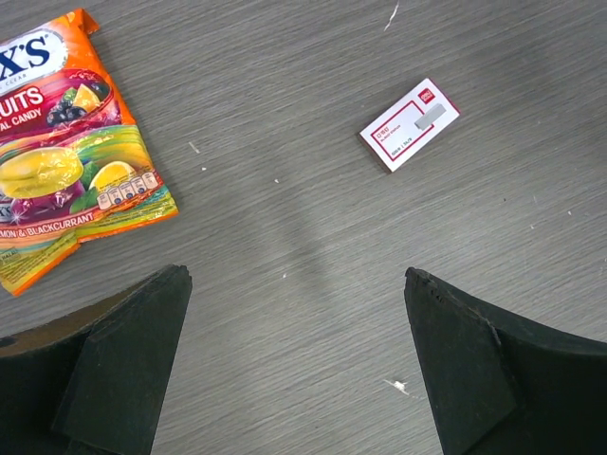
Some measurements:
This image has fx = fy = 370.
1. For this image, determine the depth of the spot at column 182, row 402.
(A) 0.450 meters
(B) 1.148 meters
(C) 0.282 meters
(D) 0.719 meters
C
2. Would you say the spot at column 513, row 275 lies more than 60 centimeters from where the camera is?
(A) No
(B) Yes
A
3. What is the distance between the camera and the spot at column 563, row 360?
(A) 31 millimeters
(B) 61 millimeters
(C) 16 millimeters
B
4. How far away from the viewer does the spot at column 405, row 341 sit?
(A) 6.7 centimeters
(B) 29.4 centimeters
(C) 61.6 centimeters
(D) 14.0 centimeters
B
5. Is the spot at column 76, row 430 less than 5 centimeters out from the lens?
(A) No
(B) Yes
A
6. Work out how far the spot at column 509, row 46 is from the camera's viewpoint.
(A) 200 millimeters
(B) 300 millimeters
B
